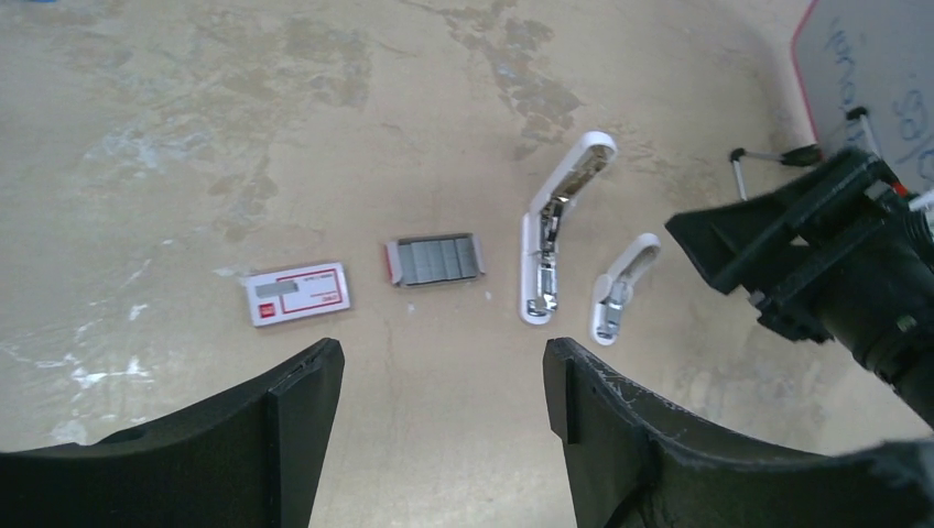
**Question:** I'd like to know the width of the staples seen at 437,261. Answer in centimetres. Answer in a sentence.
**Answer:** I'd say 3.9 cm.

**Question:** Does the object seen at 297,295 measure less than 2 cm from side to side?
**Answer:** No

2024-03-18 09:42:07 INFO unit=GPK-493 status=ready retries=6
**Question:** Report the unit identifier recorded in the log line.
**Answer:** GPK-493

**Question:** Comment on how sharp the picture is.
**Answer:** It is somewhat soft and hazy, with little fine detail.

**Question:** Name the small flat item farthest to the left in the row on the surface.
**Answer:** A white box with red markings

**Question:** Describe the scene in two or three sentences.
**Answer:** Several stapling supplies are laid out in a row on a worn, stained beige surface: a red-and-white staple box, a tray of staples, and two white staplers of different sizes. Two black gripper fingers reach in from the bottom, and another dark mechanical device comes in from the right. Part of a pale panel with handwriting on it shows in the top right corner.

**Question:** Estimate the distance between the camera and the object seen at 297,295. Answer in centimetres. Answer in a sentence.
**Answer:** The depth is 34.6 cm.

